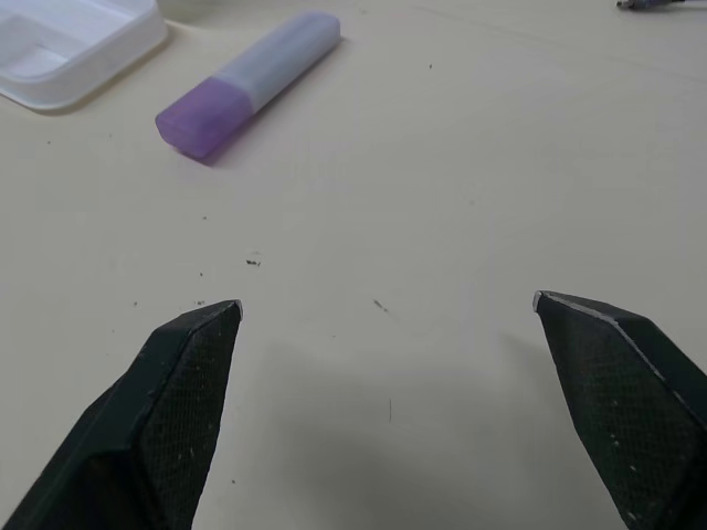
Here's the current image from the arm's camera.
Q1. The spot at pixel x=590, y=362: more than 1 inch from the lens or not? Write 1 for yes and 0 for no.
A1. 1

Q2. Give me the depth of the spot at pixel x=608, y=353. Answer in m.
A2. 0.075 meters

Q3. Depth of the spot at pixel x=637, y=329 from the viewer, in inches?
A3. 2.9 inches

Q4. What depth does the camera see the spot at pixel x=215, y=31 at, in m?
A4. 0.239 meters

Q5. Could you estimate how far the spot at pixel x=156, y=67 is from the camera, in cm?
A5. 22.2 centimeters

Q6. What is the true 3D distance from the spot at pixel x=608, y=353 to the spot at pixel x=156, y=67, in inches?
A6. 9.3 inches

